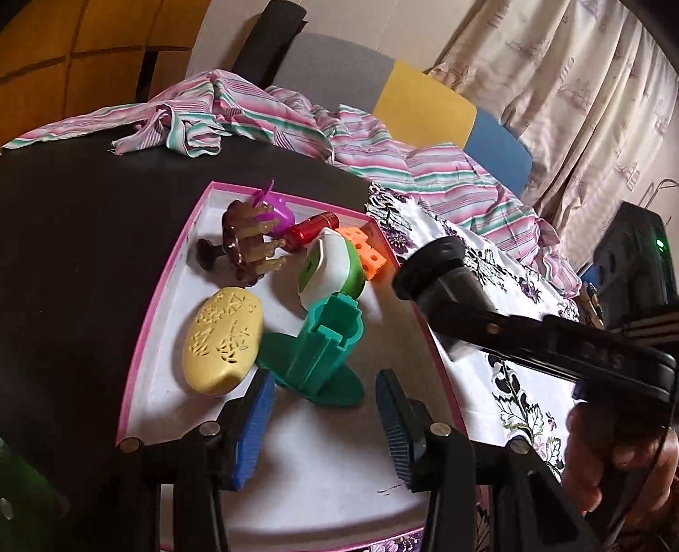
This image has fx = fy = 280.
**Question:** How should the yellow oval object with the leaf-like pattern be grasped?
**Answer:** Gently, by its opposite long sides.

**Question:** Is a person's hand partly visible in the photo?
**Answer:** Yes, a hand is partly visible.

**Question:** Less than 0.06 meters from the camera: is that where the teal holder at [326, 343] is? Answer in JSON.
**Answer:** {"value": false}

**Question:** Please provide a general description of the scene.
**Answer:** A tray holding several small, colourful objects rests on a dark surface beside a white fabric with a floral pattern. Behind it lie a striped cloth and a panel in grey, yellow and blue, with a patterned curtain to the right. Black gripper jaws are visible at the bottom, and a hand holds another black device at the right.

